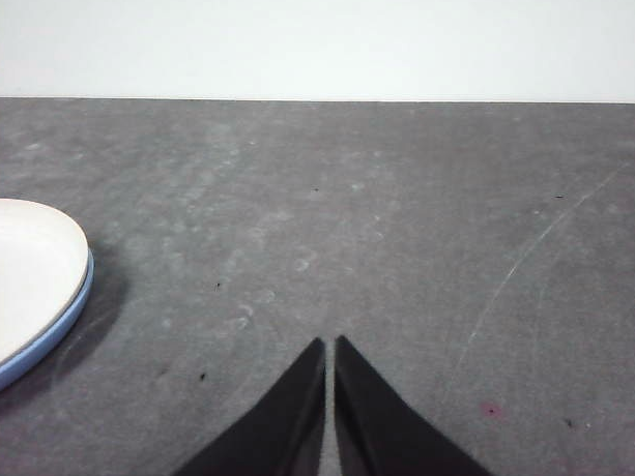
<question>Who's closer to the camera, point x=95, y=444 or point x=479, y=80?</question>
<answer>Point x=95, y=444.</answer>
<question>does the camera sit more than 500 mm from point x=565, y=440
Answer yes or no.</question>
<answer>No.</answer>
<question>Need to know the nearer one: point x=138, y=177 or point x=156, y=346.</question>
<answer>Point x=156, y=346.</answer>
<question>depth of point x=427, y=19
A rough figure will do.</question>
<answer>624 mm.</answer>
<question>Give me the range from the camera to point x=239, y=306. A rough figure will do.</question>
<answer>316 mm.</answer>
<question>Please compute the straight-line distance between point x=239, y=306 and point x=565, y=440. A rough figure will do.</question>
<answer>202 mm.</answer>
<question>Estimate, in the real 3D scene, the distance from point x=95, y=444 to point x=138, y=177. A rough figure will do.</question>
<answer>324 mm.</answer>
